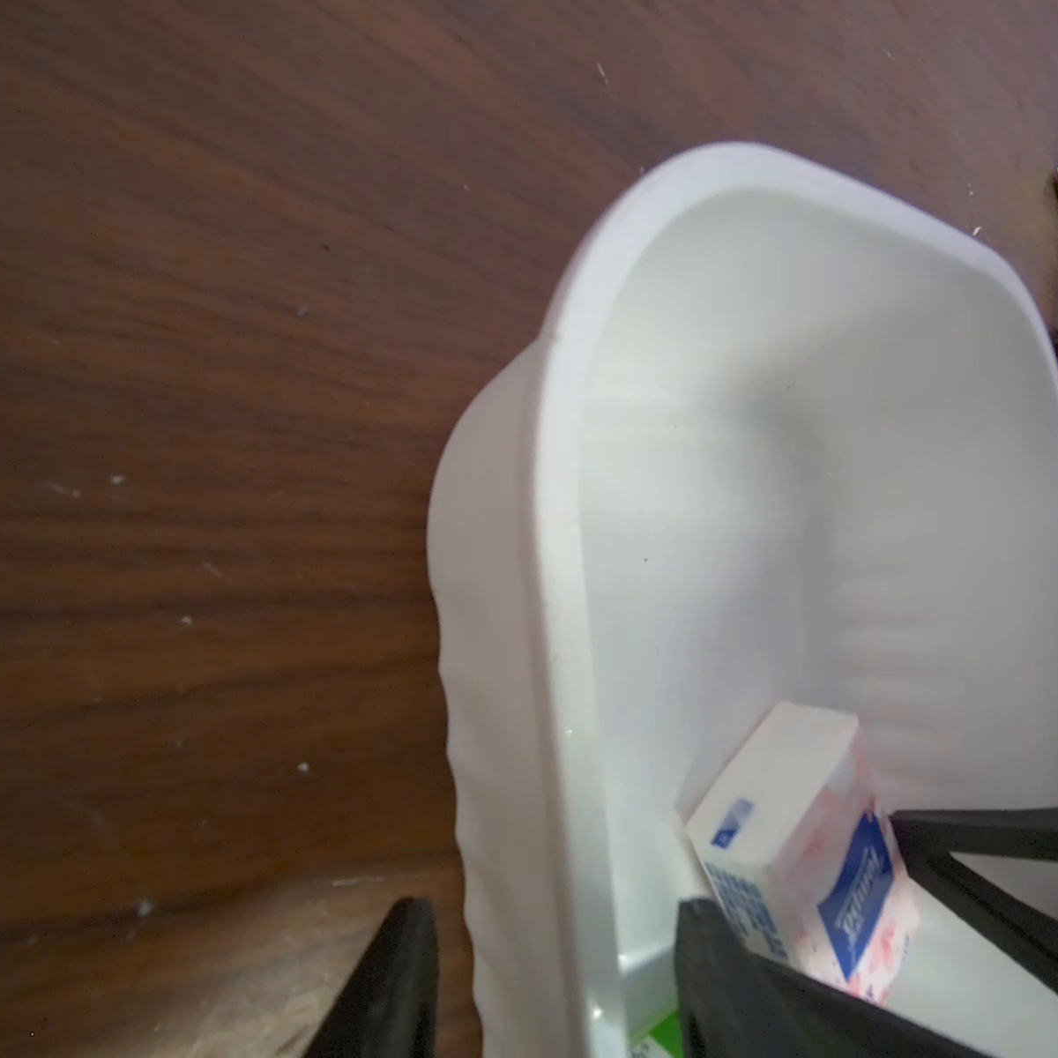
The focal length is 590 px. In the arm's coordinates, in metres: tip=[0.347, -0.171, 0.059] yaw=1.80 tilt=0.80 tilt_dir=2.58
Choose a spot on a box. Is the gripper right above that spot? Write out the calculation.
Box: pixel (568, 457)
Going straight down, the gripper lands at: (478, 839)
Gap right in the picture ≈ -0.016 m (measured in the arm's xy plane; from this camera angle, the point appears right of the landing spot)
Gap up in the picture ≈ 0.061 m
Picture right, in the arm's axes = (cos(yaw), sin(yaw)) = (cos(1.80), sin(1.80)) = (-0.227, 0.974)
Picture up, in the arm's axes = (-sin(yaw), cos(yaw)) = (-0.974, -0.227)
Move = gap right · picture right + gap up · picture up = -0.016 · (-0.227, 0.974) + 0.061 · (-0.974, -0.227) = (-0.056, -0.029) m
Target = tip + move = (0.347, -0.171) + (-0.056, -0.029) = (0.291, -0.200) m
Length of the move = √((-0.056)² + (-0.029)²) = 0.063 m
Lined up (within 0.02 m)? 0.063 ≥ 0.02, so no
